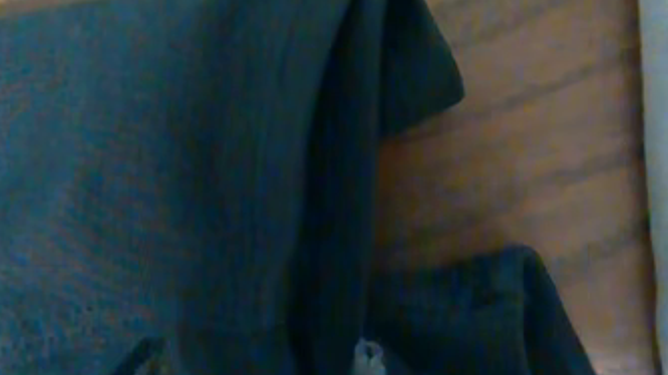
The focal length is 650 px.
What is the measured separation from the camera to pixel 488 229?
111 millimetres

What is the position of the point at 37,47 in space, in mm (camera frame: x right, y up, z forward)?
(-56, 26, 115)

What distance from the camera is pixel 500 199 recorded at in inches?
4.33

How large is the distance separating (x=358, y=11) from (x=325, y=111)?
0.017 metres

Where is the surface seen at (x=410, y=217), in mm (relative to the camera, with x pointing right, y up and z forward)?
(12, -5, 111)

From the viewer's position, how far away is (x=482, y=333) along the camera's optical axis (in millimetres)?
103

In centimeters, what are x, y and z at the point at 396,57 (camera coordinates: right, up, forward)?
(1.0, 2.1, 10.6)

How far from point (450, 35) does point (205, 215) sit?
5.1cm

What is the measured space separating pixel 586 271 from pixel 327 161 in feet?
0.147

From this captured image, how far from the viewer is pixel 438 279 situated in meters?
0.107

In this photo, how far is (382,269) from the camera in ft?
0.368

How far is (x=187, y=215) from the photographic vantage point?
4.31 inches

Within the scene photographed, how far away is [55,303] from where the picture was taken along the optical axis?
0.112 m

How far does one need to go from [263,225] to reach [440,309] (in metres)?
0.031

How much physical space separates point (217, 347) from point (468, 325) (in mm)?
40

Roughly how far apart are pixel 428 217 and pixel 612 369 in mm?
37

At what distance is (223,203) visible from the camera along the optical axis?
108 millimetres

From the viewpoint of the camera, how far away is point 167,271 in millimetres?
110
